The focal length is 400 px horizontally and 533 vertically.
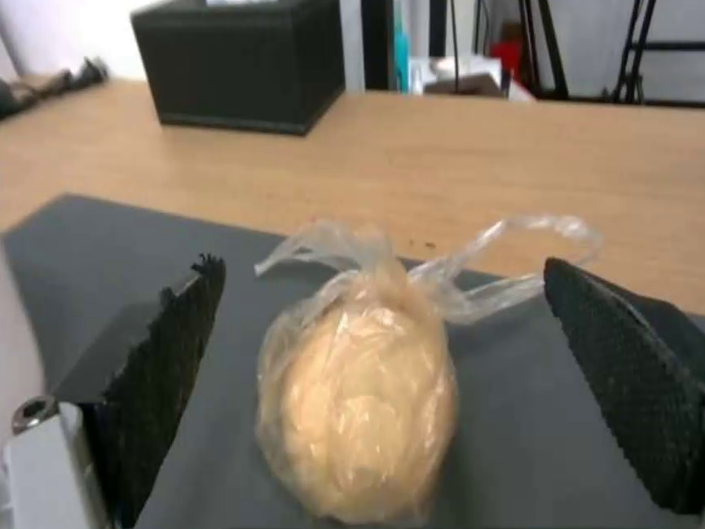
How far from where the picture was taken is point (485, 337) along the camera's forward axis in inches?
8.27

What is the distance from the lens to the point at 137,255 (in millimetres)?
296

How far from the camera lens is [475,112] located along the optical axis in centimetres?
41.0

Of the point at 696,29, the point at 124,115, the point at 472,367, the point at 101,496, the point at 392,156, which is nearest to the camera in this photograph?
the point at 101,496

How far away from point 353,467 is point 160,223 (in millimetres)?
253

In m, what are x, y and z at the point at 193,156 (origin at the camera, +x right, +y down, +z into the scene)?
(-0.163, -0.084, 0.409)

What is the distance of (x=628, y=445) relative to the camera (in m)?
0.090

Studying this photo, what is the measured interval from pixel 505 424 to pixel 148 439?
0.148 meters

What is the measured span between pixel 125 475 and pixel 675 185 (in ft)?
1.187

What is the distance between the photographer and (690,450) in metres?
0.073

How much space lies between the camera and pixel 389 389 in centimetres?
14.2

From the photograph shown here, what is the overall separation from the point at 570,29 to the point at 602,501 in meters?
2.428

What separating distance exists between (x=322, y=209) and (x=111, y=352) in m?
0.245

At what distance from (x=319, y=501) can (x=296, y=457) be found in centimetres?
1.5

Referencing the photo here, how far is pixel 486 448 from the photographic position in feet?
0.556

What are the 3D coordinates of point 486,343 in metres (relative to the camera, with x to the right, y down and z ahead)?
(0.071, 0.031, 0.207)

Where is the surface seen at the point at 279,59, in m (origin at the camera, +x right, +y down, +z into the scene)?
(-0.072, -0.151, 0.391)

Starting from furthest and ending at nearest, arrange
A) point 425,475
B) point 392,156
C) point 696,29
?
point 696,29 > point 392,156 > point 425,475

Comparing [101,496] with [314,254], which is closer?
[101,496]

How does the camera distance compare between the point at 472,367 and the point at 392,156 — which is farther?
the point at 392,156

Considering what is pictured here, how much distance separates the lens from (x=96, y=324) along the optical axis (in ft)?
0.825

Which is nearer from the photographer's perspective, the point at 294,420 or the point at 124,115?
the point at 294,420

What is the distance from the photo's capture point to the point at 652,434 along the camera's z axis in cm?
8.2
